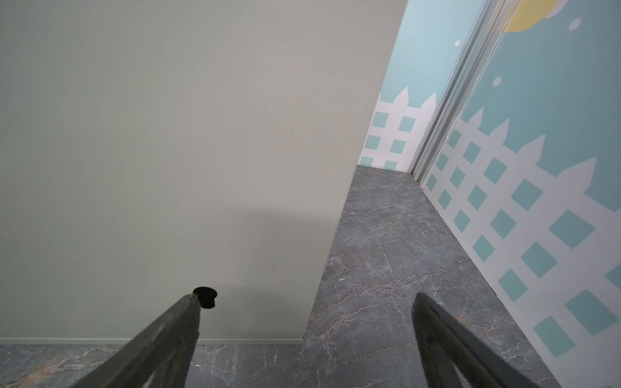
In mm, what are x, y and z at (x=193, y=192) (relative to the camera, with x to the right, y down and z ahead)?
(-51, 3, 99)

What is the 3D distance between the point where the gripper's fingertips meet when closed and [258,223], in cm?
4.3

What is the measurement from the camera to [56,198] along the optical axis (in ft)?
0.317

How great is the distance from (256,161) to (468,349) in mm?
94

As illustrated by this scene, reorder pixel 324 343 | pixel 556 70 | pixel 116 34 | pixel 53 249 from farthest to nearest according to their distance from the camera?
pixel 556 70
pixel 324 343
pixel 53 249
pixel 116 34

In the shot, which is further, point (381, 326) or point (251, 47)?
point (381, 326)

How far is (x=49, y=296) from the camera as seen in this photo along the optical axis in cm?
13.3

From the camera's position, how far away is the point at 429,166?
1.614 ft

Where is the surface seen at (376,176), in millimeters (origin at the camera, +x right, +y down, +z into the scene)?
(150, -17, 456)

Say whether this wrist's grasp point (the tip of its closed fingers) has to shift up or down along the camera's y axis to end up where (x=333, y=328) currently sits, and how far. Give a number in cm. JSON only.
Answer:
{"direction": "down", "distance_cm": 7.7}

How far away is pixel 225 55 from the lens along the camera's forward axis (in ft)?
0.235

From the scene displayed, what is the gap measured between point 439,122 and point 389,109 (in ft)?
0.335

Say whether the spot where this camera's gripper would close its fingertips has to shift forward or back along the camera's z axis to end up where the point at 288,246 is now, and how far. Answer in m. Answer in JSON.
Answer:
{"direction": "forward", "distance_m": 0.028}

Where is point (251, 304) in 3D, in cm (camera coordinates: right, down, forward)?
(-3.7, 7.8, 15.1)

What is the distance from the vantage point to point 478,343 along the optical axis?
0.065 metres

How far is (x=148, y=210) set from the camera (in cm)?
10.3

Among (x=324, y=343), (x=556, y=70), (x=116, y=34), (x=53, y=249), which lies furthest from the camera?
(x=556, y=70)

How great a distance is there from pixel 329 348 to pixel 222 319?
9.9cm

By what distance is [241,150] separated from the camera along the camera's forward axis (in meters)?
0.090

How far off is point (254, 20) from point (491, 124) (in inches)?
17.10

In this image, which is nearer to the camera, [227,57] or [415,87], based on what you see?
[227,57]

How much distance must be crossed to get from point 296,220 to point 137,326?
14.9 cm

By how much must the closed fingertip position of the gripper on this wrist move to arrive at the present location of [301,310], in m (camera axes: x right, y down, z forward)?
(-0.002, 0.037, 0.067)

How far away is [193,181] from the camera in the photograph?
96 mm

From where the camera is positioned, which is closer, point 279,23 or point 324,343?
point 279,23

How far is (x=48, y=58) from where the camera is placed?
69 mm

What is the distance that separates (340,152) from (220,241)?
3.02 inches
